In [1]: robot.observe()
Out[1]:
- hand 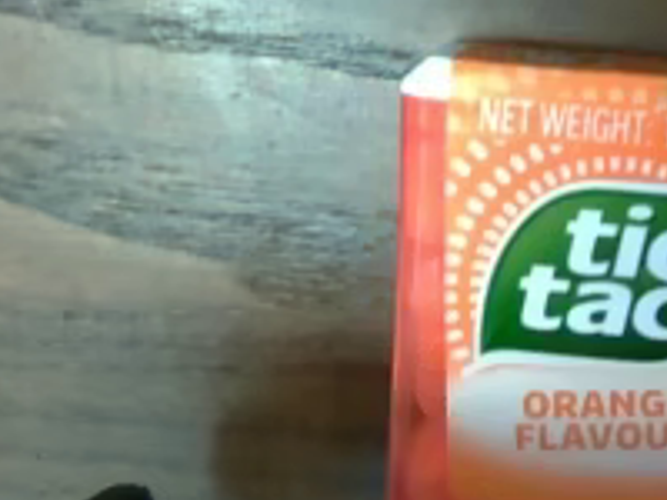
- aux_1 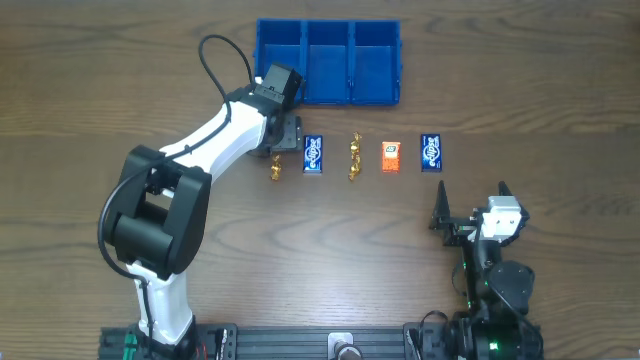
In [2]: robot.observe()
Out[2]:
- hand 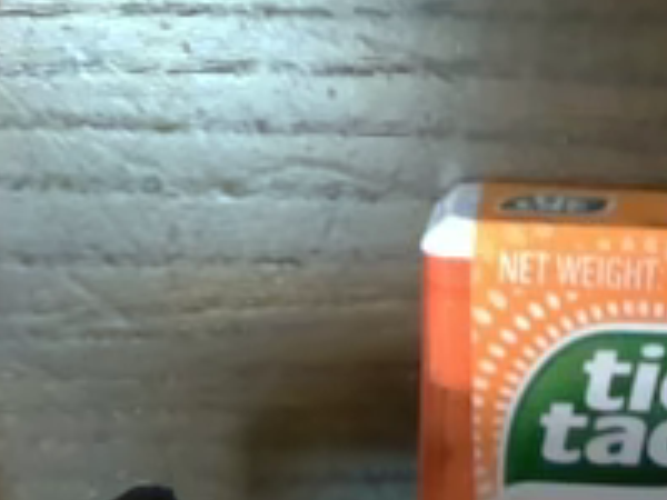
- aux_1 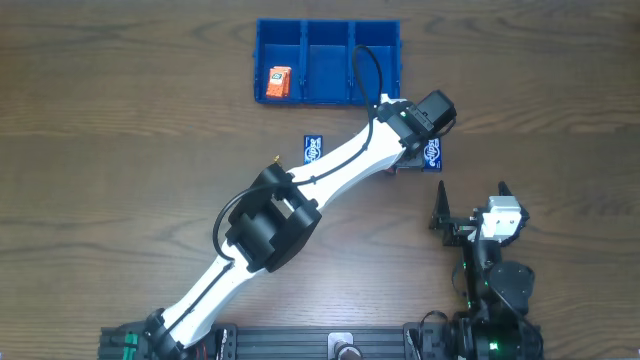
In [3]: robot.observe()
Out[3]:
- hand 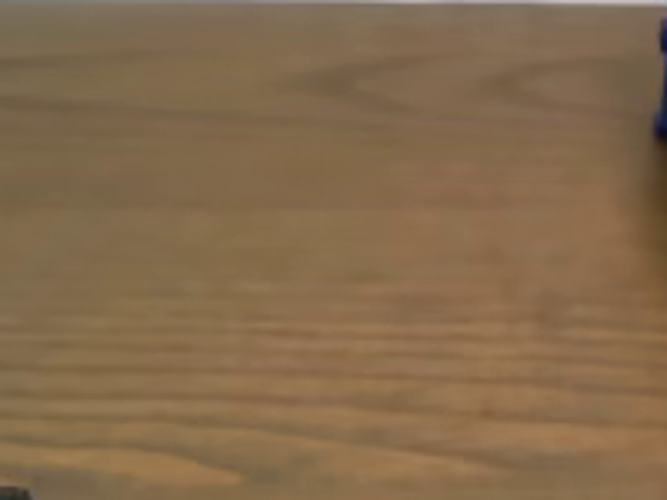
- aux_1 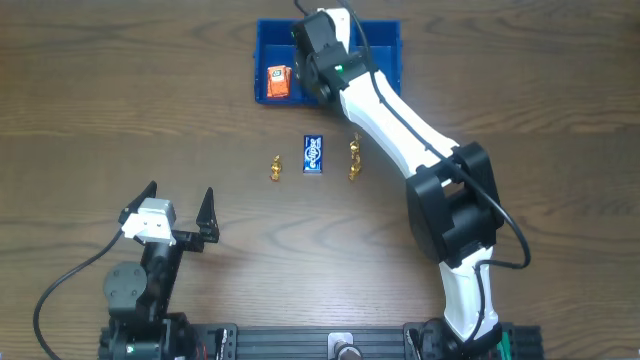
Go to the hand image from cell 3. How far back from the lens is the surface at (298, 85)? The surface at (298, 85) appears at a camera distance of 53.8 centimeters.
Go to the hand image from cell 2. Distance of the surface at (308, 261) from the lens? The depth of the surface at (308, 261) is 10.8 centimeters.
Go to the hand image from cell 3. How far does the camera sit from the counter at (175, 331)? The range from the camera to the counter at (175, 331) is 39.3 centimeters.
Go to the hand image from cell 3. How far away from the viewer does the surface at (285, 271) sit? The distance from the camera to the surface at (285, 271) comes out to 41.8 centimeters.
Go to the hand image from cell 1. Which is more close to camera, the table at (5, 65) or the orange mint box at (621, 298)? Of the orange mint box at (621, 298) and the table at (5, 65), the one nearer the lens is the orange mint box.
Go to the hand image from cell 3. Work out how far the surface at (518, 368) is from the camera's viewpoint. The camera sees the surface at (518, 368) at a depth of 36.5 centimeters.
